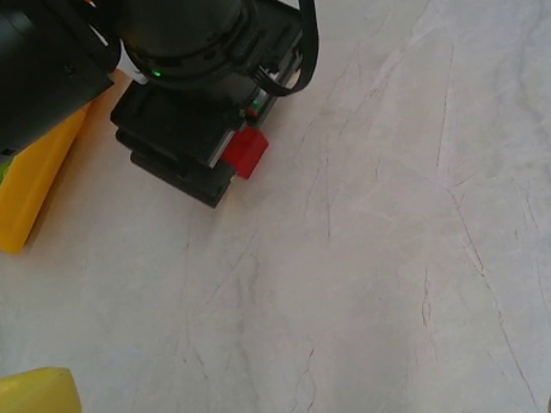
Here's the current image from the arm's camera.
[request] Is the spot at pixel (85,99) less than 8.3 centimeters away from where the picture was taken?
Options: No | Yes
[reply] No
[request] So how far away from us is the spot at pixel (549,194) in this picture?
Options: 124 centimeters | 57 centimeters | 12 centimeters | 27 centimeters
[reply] 27 centimeters
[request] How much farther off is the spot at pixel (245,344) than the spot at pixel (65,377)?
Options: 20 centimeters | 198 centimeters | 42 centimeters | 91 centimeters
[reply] 20 centimeters
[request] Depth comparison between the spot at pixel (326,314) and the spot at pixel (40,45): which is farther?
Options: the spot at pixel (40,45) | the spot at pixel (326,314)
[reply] the spot at pixel (326,314)
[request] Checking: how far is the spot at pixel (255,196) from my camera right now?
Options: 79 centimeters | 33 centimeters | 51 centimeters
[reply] 33 centimeters
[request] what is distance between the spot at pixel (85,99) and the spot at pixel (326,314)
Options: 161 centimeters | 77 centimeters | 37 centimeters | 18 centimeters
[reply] 18 centimeters
